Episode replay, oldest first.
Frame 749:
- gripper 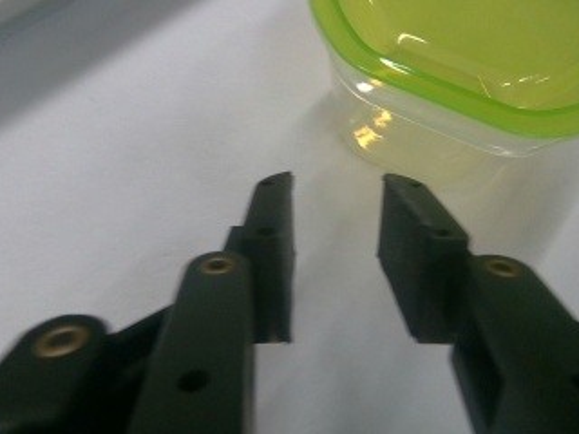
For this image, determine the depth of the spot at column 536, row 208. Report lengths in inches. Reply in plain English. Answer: About 6.0 inches.
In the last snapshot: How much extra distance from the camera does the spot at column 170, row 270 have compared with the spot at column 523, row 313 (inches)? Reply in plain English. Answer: 3.1 inches.
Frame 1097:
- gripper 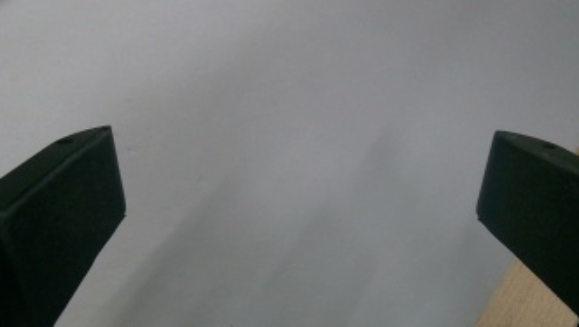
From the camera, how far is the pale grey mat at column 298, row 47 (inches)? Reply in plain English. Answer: I'd say 6.4 inches.
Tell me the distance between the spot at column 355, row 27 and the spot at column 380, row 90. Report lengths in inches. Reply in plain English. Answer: Just about 1.4 inches.
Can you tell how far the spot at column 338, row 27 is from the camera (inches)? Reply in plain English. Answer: Somewhere near 6.6 inches.
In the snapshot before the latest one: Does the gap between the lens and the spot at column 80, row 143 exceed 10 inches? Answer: No
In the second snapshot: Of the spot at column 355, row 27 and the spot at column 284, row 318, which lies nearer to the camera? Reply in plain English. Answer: The spot at column 284, row 318 is closer to the camera.
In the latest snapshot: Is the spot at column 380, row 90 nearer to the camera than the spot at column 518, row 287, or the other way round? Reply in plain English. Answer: The spot at column 518, row 287 sits closer.
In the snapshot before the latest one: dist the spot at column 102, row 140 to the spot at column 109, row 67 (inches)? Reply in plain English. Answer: Looks like 1.5 inches.
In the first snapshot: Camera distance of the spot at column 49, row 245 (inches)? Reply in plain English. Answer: I'd estimate 5.6 inches.
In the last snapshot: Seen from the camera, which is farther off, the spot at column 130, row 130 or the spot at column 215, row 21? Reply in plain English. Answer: The spot at column 215, row 21, it's more distant.
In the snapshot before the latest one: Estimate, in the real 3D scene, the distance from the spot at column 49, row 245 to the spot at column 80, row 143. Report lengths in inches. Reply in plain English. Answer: About 1.7 inches, straight-line.
